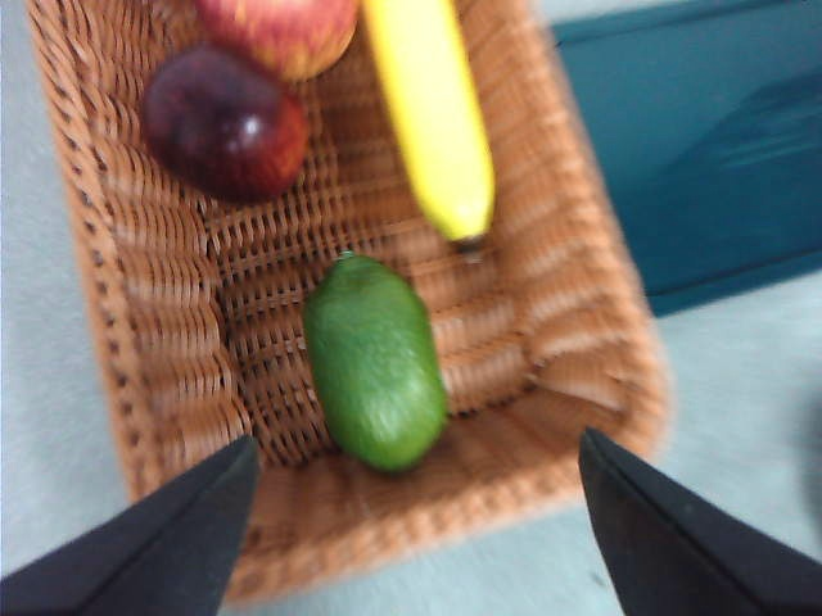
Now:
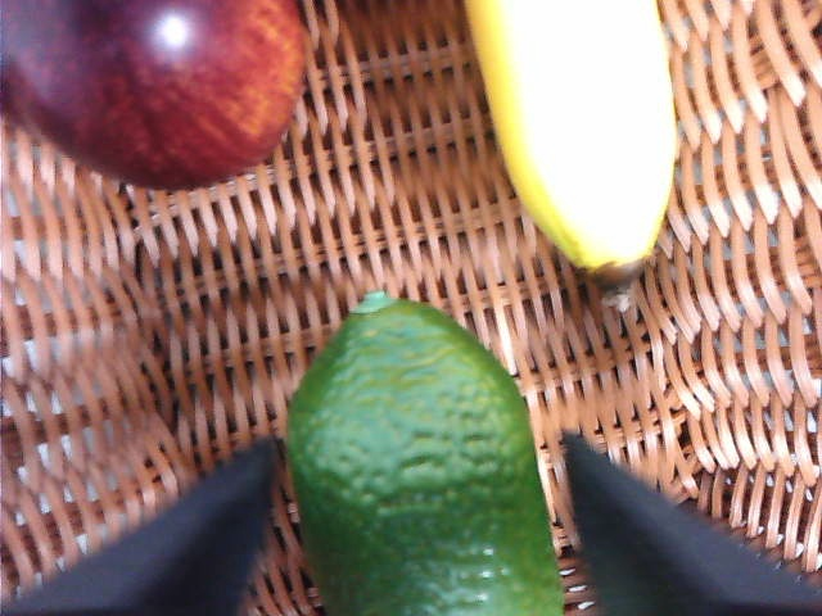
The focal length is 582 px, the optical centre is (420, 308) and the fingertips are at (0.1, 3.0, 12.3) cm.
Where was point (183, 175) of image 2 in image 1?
[251, 193]
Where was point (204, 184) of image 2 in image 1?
[253, 203]
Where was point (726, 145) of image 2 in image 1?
[523, 181]
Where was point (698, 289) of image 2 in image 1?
[521, 259]
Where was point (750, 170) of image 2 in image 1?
[534, 193]
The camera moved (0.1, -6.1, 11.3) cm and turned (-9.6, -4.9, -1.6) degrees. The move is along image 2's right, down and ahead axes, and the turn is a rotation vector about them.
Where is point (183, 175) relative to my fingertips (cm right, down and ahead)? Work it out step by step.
Match in image 1: (251, 193)
Lens distortion: small
Without the rotation = (251, 193) rotated by (9.6, 4.9, 1.6) degrees = (302, 87)
Shift in x = 302 - 183 = 119 px
Pixels from centre = 302 - 420 = -118 px
Depth = (focal length * move right - pixels from centre * move ahead) / shift = (582 * 0.1 - (-118) * 11.3) / 119 = (58.2 - (-1333.4)) / 119 = 1391.6 / 119 = 11.7 cm
Right of the camera = (x - centre x) * depth / focal length = (183 - 420) * 11.7 / 582 = -4.8 cm
Down from the camera = (y - centre y) * depth / focal length = (175 - 308) * 11.7 / 582 = -2.7 cm
From the fingertips = (right, down, depth) - fingertips = (-4.8, -2.7, 11.7) - (0.1, 3.0, 12.3) = (-4.9, -5.7, -0.6) cm
Is that point where the fingertips would close? no
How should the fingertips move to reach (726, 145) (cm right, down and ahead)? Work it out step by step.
Match in image 1: (523, 181)
Lens distortion: small
Without the rotation = (523, 181) rotated by (9.6, 4.9, 1.6) degrees = (588, 74)
Shift in x = 588 - 726 = -138 px
Pixels from centre = 588 - 420 = 168 px
Depth = (focal length * move right - pixels from centre * move ahead) / shift = (582 * 0.1 - 168 * 11.3) / (-138) = (58.2 - 1898.4) / (-138) = -1840.2 / (-138) = 13.3 cm
Right of the camera = (x - centre x) * depth / focal length = (726 - 420) * 13.3 / 582 = 7.0 cm
Down from the camera = (y - centre y) * depth / focal length = (145 - 308) * 13.3 / 582 = -3.7 cm
From the fingertips = (right, down, depth) - fingertips = (7.0, -3.7, 13.3) - (0.1, 3.0, 12.3) = (6.9, -6.7, 1.0) cm
Is that point where the fingertips would close? no
